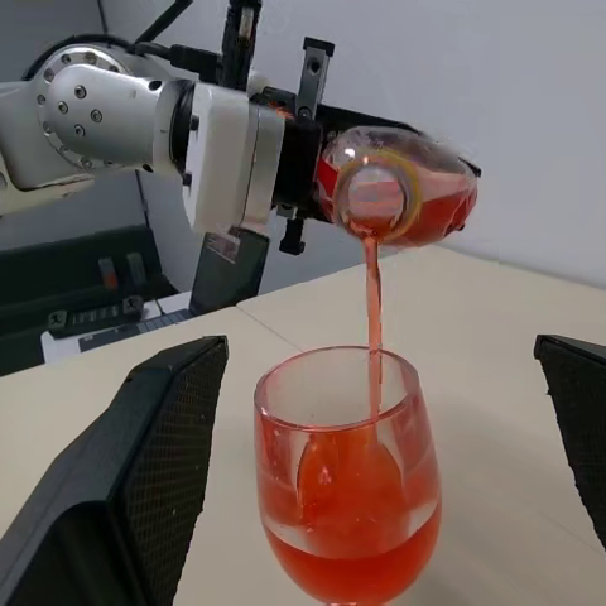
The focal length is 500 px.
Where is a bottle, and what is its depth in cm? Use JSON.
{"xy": [394, 188], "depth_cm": 17.9}
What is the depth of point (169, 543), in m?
0.07
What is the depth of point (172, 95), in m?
0.23
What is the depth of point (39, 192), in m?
0.26
